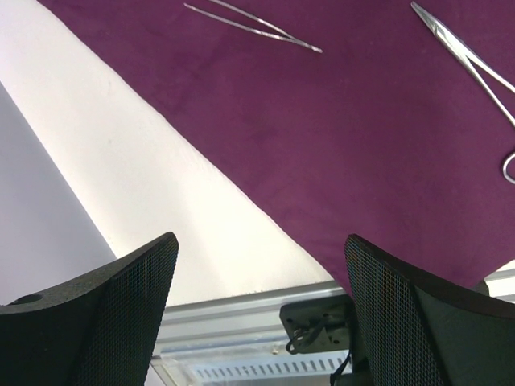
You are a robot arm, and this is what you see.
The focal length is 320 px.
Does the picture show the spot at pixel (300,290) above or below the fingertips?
below
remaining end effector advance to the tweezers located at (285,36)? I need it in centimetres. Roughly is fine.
15 centimeters
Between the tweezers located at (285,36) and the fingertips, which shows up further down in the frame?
the fingertips
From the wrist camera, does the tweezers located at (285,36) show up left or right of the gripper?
right
